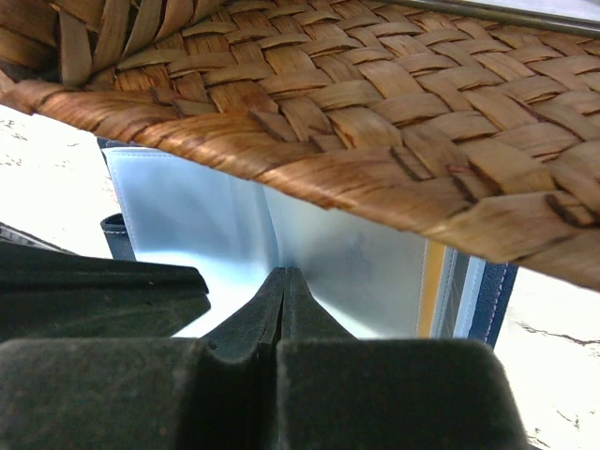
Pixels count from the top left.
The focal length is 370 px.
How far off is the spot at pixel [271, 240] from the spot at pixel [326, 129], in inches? Close to 3.8 in.
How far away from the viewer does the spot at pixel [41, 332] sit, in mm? That's 87 mm.
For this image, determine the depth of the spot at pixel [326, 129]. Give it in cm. The spot at pixel [326, 129] sits about 4.8 cm away.
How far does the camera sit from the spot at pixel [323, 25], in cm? The spot at pixel [323, 25] sits about 8.1 cm away.
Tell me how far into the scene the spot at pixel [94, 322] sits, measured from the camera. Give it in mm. It's 98 mm away.
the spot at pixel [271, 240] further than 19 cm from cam nope
